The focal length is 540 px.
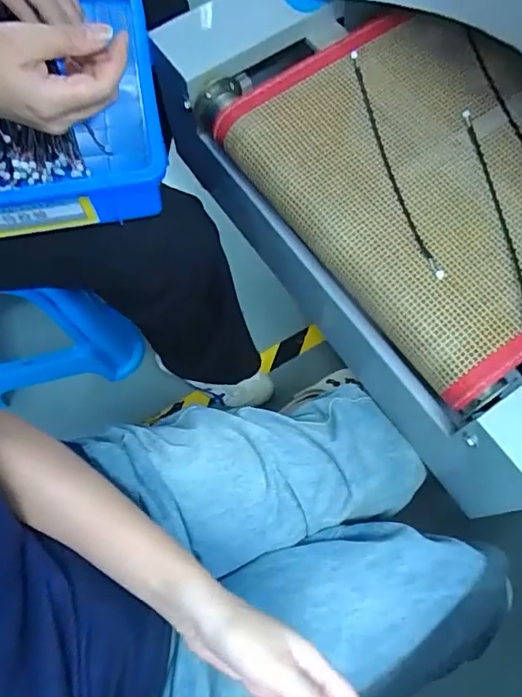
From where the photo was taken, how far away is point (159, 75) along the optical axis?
2.148 feet

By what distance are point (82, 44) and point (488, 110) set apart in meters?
0.411

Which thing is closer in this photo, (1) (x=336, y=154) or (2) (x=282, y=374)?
(1) (x=336, y=154)

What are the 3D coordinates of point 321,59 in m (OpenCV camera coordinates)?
(0.068, -0.320, 0.615)

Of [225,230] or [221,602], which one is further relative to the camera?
[225,230]

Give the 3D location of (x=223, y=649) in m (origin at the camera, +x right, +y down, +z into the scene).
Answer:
(-0.022, 0.184, 0.322)

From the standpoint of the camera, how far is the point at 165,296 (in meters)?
0.661

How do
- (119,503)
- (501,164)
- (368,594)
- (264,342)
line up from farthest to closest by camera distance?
(264,342) → (501,164) → (368,594) → (119,503)

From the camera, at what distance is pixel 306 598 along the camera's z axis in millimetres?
491

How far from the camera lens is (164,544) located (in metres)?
0.359

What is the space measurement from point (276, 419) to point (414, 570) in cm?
20.7

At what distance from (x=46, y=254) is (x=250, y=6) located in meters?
0.373

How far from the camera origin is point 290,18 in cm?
64.2

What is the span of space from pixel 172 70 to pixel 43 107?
0.258 metres

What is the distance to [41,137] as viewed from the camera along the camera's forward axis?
23.35 inches

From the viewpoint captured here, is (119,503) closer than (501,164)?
Yes

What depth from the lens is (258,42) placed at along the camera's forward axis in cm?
61.7

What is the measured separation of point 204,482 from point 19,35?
38.8 cm

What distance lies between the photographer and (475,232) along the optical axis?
1.729 feet

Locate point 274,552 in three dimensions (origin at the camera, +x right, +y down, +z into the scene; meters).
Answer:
(0.014, 0.207, 0.538)

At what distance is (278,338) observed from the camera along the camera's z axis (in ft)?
3.673

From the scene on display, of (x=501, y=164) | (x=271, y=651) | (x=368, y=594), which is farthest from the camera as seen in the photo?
(x=501, y=164)

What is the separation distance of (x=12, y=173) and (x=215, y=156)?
0.734 feet
